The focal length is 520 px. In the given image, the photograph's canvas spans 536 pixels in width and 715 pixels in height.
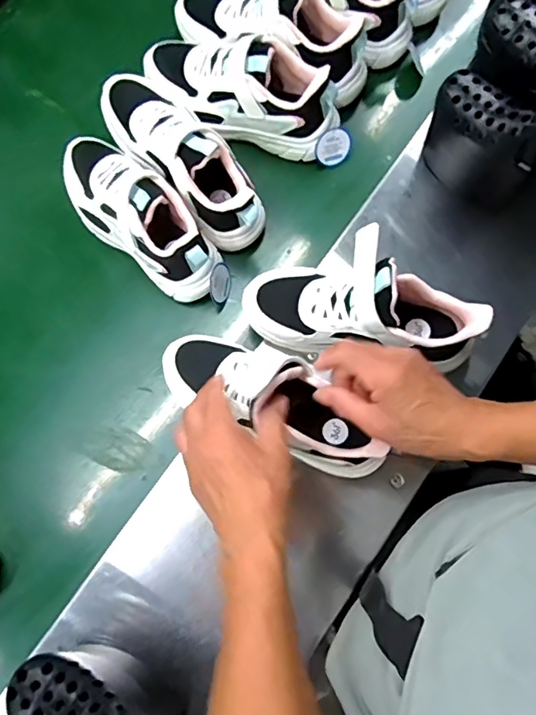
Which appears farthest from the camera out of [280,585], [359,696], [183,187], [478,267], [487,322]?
[478,267]

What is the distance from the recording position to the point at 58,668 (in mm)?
425

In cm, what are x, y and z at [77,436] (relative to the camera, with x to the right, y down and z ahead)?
(-21.9, 9.1, 60.3)

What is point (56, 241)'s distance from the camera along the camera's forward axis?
64.4 centimetres

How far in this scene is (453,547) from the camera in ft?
1.23

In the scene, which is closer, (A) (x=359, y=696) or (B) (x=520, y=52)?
(A) (x=359, y=696)

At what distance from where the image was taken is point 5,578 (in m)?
0.57

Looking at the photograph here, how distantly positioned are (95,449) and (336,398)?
1.002 feet

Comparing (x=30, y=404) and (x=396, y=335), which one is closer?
(x=396, y=335)

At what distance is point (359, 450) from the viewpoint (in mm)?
492

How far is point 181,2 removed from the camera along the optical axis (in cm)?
65.8

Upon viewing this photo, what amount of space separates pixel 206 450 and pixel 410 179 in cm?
43.6

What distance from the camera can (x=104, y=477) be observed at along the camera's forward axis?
0.59m

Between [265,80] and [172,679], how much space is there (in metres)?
0.64

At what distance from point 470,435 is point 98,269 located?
462 millimetres

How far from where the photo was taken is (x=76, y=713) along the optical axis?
0.40 metres

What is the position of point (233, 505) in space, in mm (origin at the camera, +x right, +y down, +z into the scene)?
(-26, 111, 393)

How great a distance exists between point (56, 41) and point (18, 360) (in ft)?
1.44

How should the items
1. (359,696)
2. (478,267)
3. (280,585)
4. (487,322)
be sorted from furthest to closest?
(478,267) > (487,322) > (359,696) > (280,585)

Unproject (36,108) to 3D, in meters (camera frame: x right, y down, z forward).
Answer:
(-0.303, -0.327, 0.686)

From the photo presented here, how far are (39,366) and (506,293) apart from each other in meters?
0.56

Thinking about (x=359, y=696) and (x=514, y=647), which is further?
(x=359, y=696)

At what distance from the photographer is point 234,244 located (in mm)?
633
